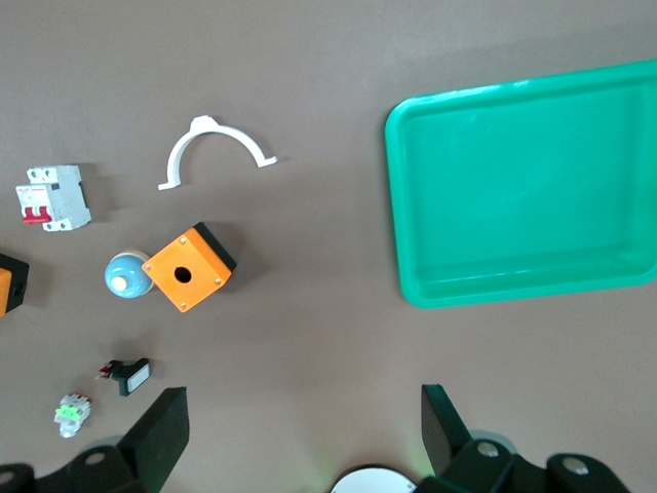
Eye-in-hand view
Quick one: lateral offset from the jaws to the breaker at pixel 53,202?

My estimate is 0.312 metres to the left.

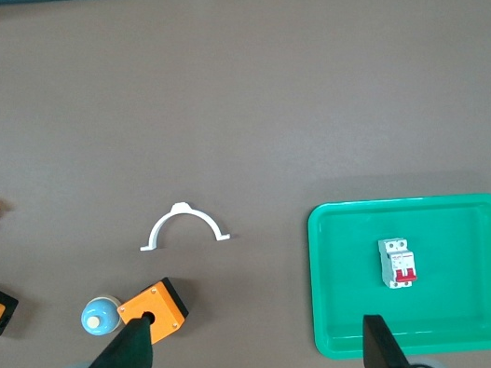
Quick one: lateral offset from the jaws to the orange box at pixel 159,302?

My estimate is 0.174 metres to the left.

